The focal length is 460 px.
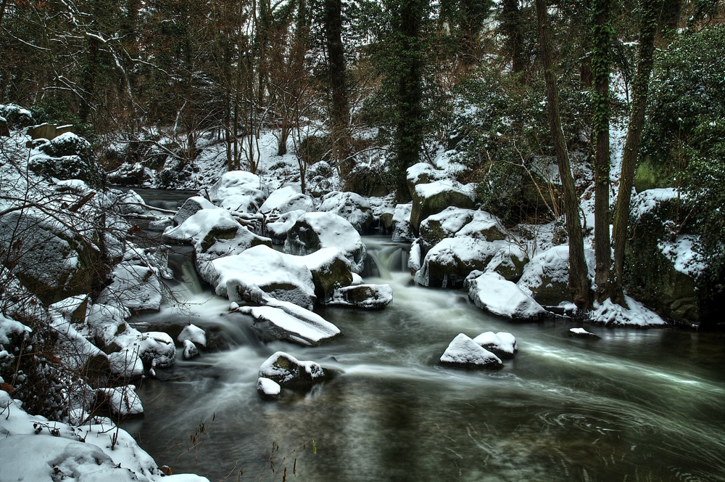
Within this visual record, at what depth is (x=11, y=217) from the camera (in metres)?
6.30

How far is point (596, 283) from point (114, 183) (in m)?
21.2

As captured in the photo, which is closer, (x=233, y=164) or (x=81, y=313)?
(x=81, y=313)

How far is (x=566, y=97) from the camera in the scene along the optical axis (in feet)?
42.0

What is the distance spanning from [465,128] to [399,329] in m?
9.44

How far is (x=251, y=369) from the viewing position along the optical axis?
22.9ft

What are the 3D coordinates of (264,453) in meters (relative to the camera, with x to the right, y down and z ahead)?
(-1.04, 2.25, 4.88)

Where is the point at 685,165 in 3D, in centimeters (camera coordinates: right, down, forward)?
(663, -154, 942)

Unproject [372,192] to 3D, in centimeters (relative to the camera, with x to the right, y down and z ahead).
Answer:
(42, -208, 1948)

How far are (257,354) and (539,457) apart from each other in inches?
177

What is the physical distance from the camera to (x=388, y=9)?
686 inches

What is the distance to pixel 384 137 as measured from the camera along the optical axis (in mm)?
18438

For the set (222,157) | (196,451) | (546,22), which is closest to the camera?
(196,451)

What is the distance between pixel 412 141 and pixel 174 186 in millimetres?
13252

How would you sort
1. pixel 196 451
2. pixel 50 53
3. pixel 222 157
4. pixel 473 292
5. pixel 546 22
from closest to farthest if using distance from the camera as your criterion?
pixel 196 451 < pixel 50 53 < pixel 546 22 < pixel 473 292 < pixel 222 157

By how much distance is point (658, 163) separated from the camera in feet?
34.2

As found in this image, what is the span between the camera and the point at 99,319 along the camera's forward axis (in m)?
6.45

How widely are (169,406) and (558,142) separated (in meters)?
8.52

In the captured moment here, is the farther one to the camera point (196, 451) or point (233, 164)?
point (233, 164)

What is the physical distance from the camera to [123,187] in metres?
21.7

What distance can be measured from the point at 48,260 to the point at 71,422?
2504mm

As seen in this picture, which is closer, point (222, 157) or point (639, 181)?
point (639, 181)

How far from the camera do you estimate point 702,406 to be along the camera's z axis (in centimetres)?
619
